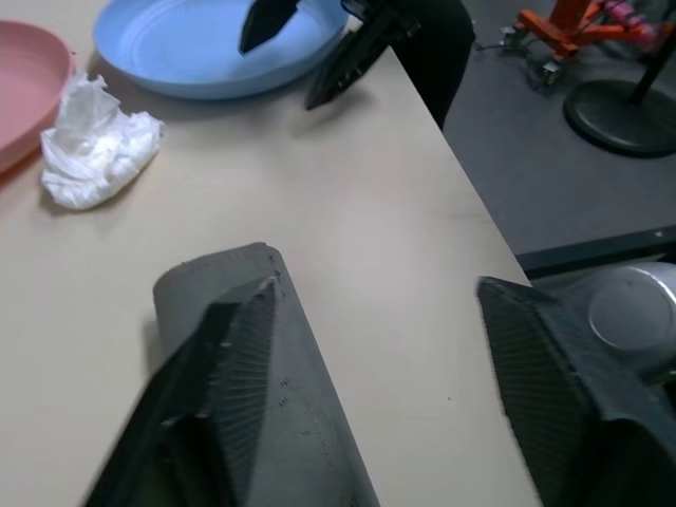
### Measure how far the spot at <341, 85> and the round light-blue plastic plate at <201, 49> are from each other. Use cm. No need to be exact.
14

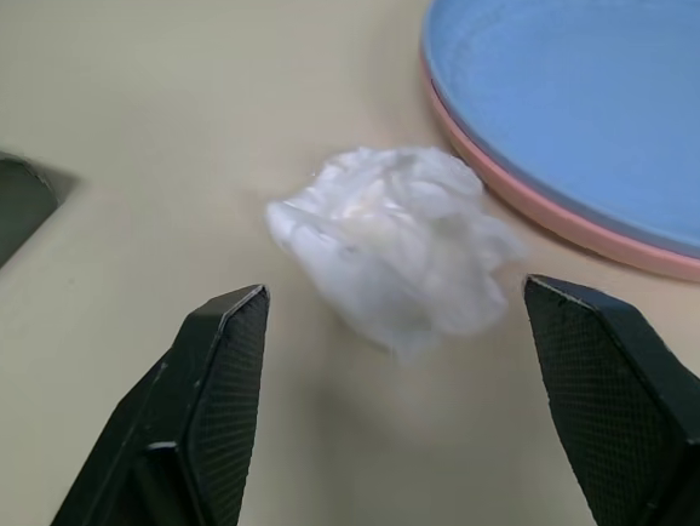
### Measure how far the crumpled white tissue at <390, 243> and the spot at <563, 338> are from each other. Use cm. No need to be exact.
8

